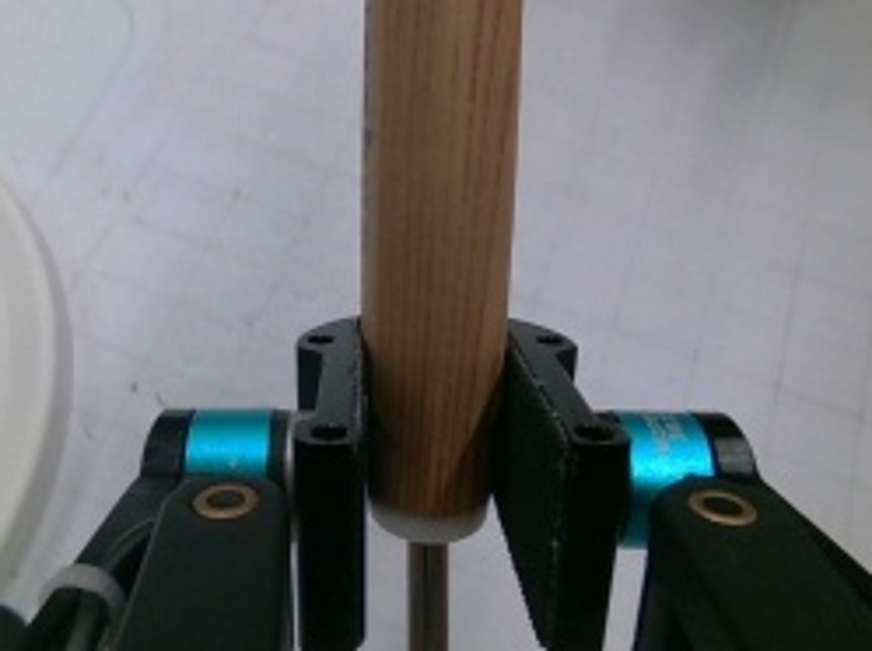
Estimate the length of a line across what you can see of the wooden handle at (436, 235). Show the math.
Physical span ≈ 1.7 cm
Edge pixels: (366, 234), (510, 237)
Span in pixels = √((510 - 366)² + (237 - 234)²) = 144 px
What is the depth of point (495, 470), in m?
0.099
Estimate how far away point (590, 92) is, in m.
0.253
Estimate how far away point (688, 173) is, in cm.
24.0
